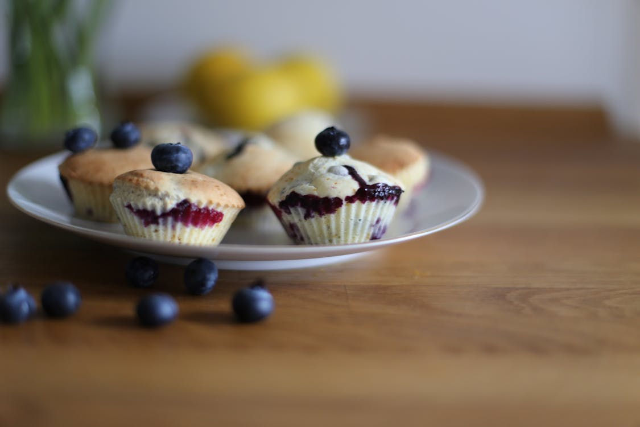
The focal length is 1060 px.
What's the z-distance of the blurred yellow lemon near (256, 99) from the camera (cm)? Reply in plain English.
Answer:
Roughly 78.5 centimetres from the viewpoint.
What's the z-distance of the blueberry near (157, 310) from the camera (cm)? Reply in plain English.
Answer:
44.0 centimetres, roughly.
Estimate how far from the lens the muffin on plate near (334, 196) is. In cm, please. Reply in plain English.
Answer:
49.5 centimetres, roughly.
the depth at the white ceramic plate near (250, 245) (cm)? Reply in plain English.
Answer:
Roughly 50.1 centimetres.
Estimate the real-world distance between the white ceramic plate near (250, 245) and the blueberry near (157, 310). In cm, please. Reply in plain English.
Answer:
Estimated: 7.5 centimetres.
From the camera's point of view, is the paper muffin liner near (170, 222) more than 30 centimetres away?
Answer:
yes
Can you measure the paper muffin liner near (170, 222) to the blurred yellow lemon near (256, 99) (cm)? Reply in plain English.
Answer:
Best guess: 31.3 centimetres.
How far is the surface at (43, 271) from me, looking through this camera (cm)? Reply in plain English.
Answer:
Estimated at 49.8 centimetres.
